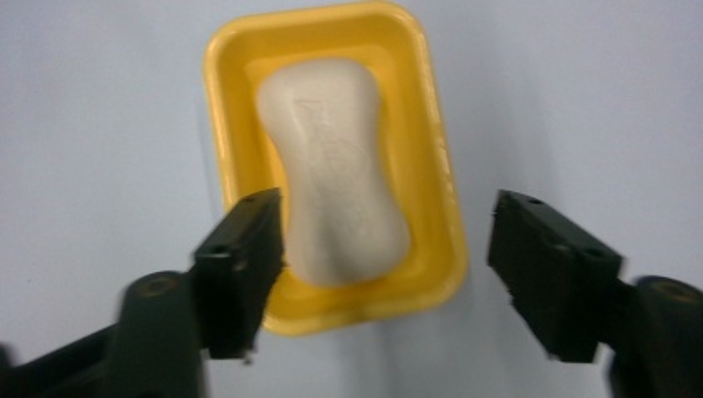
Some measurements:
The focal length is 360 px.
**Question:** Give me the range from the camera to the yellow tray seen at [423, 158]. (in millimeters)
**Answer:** It's about 156 millimeters away.

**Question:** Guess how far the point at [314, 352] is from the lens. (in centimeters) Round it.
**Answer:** The depth is 17 centimeters.

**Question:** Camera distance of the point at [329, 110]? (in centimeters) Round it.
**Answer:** I'd estimate 14 centimeters.

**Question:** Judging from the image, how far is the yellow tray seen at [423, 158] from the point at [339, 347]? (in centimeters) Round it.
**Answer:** My estimate is 10 centimeters.

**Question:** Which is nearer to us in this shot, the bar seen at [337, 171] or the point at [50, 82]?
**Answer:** The bar seen at [337, 171] sits closer.

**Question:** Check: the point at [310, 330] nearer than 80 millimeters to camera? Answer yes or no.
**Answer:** No.

